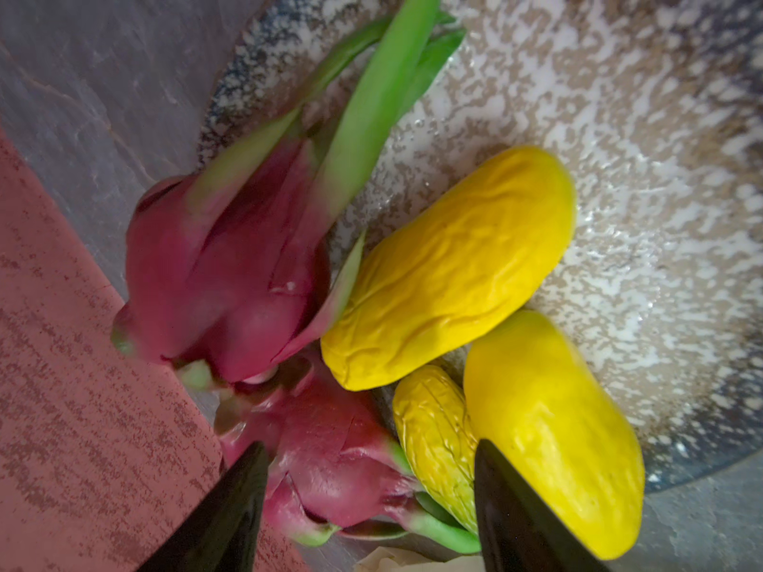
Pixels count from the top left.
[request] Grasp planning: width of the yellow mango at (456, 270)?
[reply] 4 cm
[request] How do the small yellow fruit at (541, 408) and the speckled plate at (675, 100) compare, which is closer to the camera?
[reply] The speckled plate
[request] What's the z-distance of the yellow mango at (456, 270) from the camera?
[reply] 11 cm
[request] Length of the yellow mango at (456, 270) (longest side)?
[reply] 11 cm
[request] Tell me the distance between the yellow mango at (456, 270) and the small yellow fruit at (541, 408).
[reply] 6 cm
